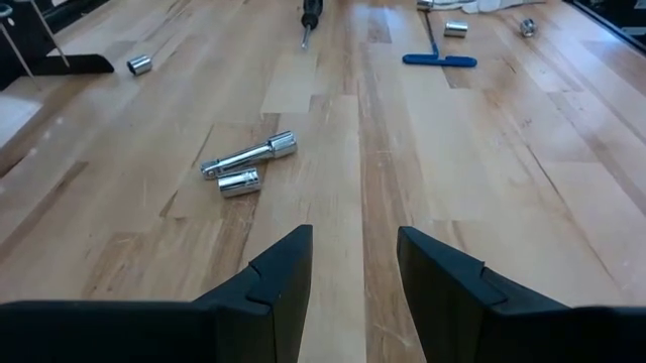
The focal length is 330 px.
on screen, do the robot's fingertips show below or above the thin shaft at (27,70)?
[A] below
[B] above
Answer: [A]
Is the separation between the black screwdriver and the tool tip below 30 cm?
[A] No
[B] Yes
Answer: [A]
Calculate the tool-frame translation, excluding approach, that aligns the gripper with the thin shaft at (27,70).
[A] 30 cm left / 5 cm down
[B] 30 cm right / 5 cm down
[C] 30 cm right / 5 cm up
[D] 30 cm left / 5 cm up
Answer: [D]
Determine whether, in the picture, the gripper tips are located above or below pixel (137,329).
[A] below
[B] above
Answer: [B]
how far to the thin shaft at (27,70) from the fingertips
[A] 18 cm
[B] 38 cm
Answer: [B]
